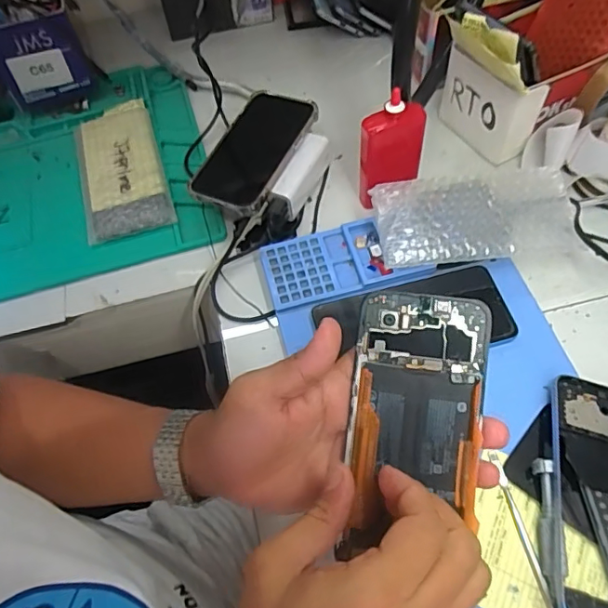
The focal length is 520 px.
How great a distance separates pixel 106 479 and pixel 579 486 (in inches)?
13.23

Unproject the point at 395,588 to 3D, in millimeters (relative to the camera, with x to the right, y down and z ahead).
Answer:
(40, 126, 231)

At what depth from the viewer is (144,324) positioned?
53.0 cm

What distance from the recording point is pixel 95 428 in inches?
14.87

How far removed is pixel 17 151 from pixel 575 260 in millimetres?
614

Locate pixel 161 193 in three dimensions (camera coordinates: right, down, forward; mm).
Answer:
(-147, -114, 538)

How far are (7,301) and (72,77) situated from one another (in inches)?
11.13

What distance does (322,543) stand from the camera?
10.74 inches

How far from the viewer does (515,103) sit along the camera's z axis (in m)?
0.484

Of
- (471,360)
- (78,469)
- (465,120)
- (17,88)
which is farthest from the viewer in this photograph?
(17,88)

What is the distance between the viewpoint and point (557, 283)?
475 millimetres

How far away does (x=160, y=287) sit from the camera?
498mm

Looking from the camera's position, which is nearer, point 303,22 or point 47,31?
point 47,31

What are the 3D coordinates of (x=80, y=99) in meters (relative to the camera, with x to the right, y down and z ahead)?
(-0.270, -0.248, 0.631)

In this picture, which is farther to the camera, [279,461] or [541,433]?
[541,433]

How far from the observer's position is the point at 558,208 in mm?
473

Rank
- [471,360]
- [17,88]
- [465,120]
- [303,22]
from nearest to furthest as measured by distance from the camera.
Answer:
[471,360] → [465,120] → [17,88] → [303,22]

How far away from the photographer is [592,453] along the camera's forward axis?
1.241ft

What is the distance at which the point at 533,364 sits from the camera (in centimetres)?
42.9

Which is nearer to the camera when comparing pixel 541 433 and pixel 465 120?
pixel 541 433

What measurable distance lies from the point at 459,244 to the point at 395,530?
0.860ft

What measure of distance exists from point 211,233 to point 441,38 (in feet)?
1.004

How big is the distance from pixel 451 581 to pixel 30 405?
1.030 ft
